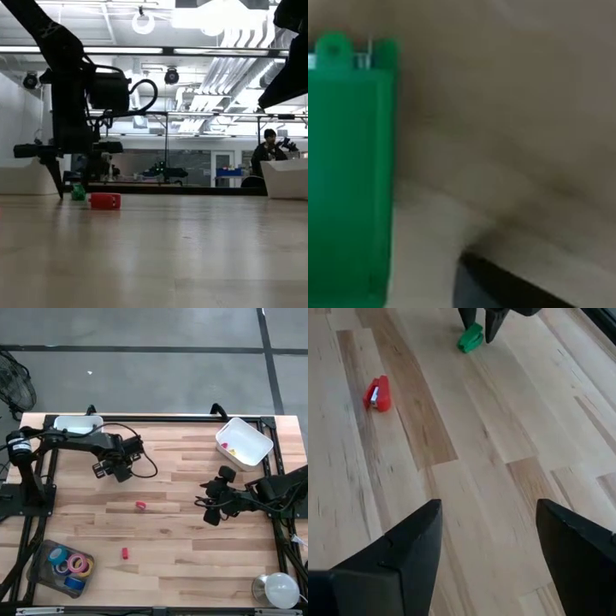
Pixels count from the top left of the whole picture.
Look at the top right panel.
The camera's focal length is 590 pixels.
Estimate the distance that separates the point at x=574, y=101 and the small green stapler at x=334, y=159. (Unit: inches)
1.5 inches
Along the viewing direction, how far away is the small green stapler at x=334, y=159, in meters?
0.082 meters
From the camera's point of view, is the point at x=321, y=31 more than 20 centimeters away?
No
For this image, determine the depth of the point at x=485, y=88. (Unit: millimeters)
95 millimeters
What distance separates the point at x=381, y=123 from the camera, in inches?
3.3 inches
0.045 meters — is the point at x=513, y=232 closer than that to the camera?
No
